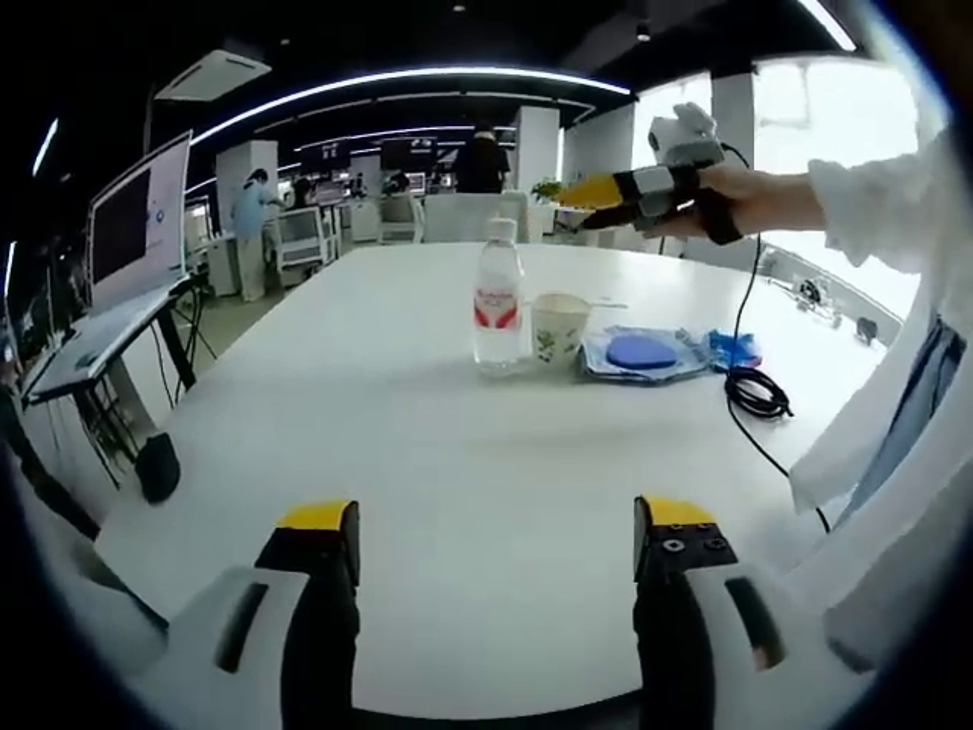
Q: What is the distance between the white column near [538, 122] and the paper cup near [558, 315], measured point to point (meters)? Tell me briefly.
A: approx 6.17 m
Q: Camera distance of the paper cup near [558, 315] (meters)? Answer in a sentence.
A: I'd estimate 0.35 m.
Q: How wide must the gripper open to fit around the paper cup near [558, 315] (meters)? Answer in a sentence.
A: My estimate is 0.06 m.
